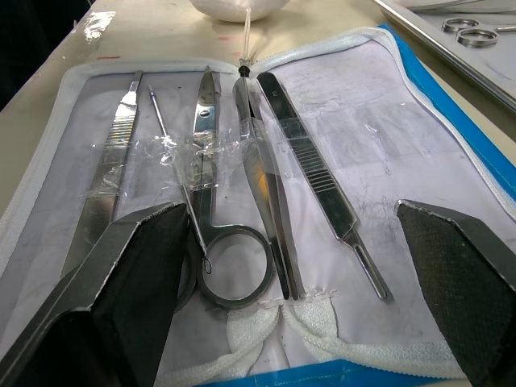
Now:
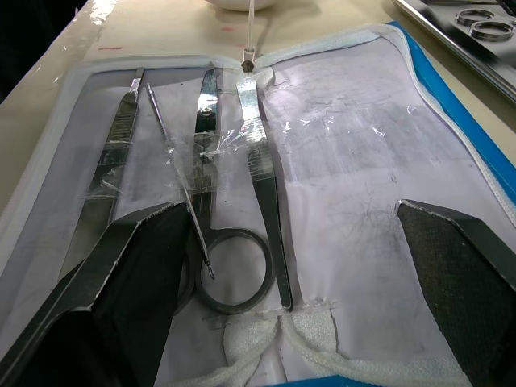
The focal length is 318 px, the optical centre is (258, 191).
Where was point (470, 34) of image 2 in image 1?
[457, 40]
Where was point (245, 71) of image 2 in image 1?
[242, 75]
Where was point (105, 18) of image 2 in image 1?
[103, 29]
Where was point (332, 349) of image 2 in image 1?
[333, 335]
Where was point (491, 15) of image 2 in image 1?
[476, 23]
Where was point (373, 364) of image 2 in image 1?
[374, 348]
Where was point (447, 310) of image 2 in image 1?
on the gripper
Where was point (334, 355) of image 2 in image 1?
[336, 340]
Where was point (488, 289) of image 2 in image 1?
on the gripper
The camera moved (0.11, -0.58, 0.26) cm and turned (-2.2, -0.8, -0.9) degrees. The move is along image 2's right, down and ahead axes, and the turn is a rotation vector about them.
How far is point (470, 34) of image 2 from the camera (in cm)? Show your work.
Match in image 1: (457, 40)
Lens distortion: small
Without the rotation = (457, 40) rotated by (2.2, 0.8, 0.9) degrees = (470, 27)
Shift in y = 27 − 34 = -7 px, too small to triangulate
Depth by eye ≈ 22.2 cm
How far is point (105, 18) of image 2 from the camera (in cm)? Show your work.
Match in image 1: (103, 29)
Lens distortion: small
Without the rotation = (103, 29) rotated by (2.2, 0.8, 0.9) degrees = (108, 12)
Shift in y = 12 − 18 = -6 px, too small to triangulate
Depth by eye ≈ 24.7 cm
